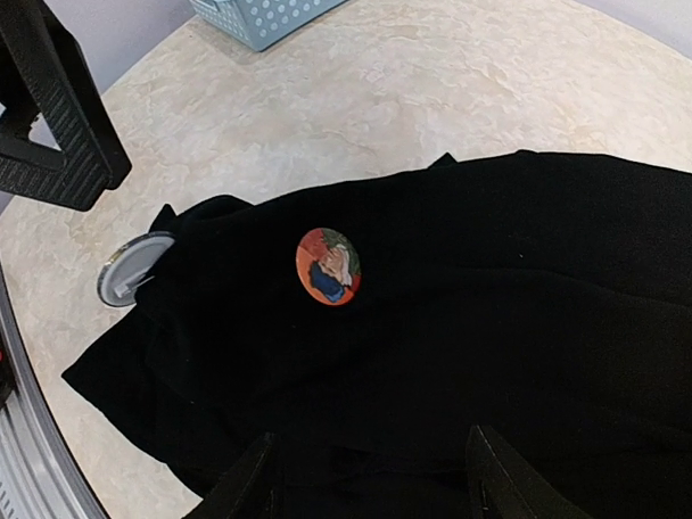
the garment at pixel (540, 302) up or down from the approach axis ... down
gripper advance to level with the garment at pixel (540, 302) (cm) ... 11.6
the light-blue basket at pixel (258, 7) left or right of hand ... left
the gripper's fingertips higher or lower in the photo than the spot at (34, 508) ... higher
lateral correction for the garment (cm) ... 10.2 right
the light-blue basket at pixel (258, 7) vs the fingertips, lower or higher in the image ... higher
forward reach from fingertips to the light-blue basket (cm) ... 34.7
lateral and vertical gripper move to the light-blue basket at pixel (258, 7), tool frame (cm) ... 11.1 left / 16.9 up
